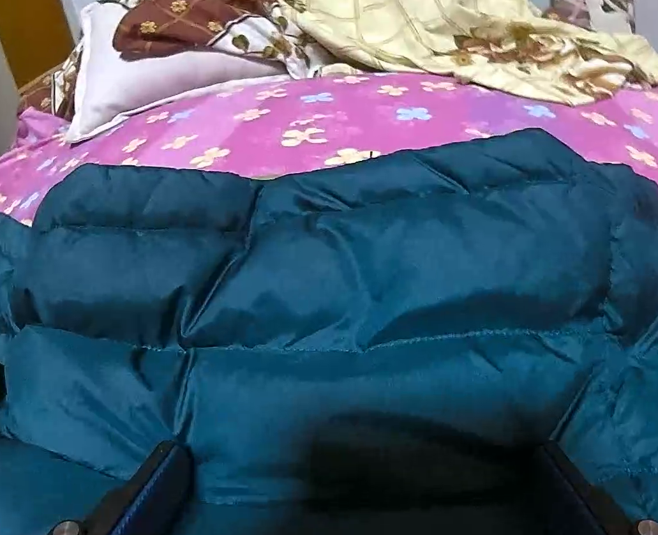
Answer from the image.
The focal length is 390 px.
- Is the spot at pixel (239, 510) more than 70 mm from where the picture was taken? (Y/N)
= Y.
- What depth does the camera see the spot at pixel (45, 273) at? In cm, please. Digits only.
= 13.5
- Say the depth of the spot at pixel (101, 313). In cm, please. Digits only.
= 12.7
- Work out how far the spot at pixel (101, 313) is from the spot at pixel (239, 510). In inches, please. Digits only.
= 3.3
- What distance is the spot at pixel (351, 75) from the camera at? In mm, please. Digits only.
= 534
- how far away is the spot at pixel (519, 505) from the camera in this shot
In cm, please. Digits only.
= 8.6
